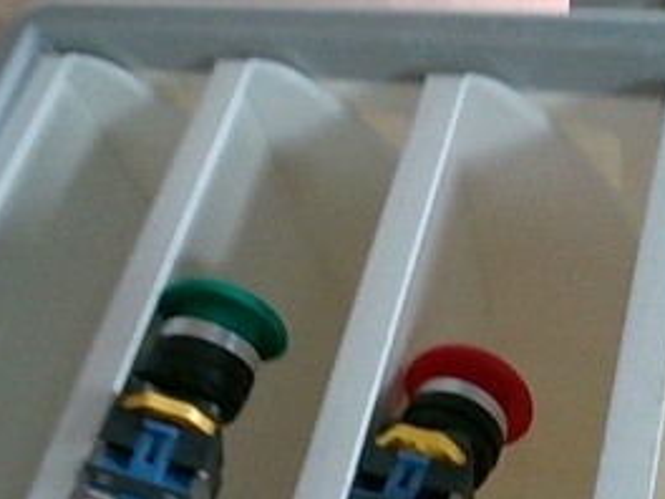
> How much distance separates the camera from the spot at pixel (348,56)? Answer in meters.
0.29 m or so.
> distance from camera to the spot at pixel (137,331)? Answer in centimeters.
The depth is 26 cm.
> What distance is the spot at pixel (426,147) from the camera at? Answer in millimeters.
I'd estimate 269 mm.
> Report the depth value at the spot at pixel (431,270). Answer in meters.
0.27 m, roughly.
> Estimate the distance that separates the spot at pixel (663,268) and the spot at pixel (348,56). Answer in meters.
~0.11 m
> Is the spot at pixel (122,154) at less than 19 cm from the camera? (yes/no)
no
